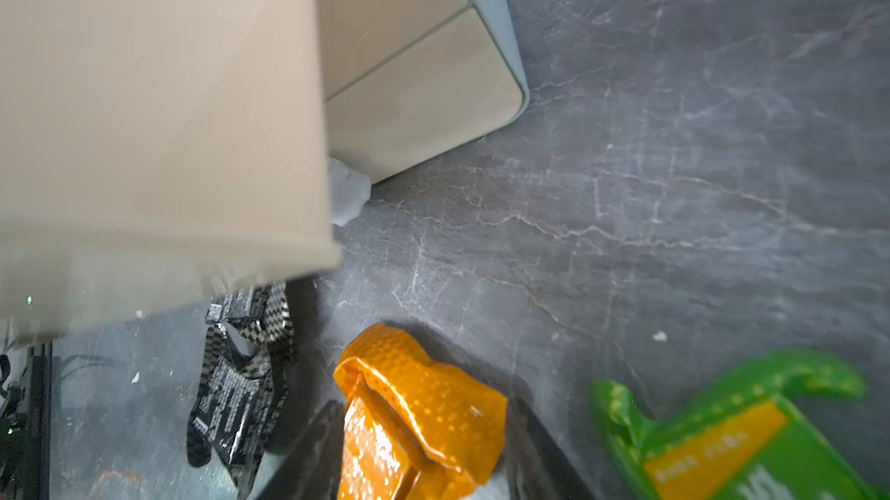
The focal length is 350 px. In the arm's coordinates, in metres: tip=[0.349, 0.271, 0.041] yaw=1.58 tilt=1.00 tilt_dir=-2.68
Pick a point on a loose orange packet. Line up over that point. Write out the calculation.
Loose orange packet: at (415, 433)
Spot straight below the gripper: (459, 405)
Offset right in the image ≈ -0.013 m
Offset up in the image ≈ -0.008 m
Image right, in the arm's axes = (cos(yaw), sin(yaw)) = (cos(1.58), sin(1.58)) = (-0.009, 1.000)
Image up, in the arm's axes = (-sin(yaw), cos(yaw)) = (-1.000, -0.009)
Move = offset right * image right + offset up * image up = -0.013 * (-0.009, 1.000) + (-0.008) * (-1.000, -0.009) = (0.008, -0.013) m
New position = tip + move = (0.349, 0.271) + (0.008, -0.013) = (0.357, 0.258) m
Length of the move = sqrt(0.008^2 + (-0.013)^2) = 0.015 m
Lined up before moving (within 0.02 m)? 0.015 < 0.02, so yes
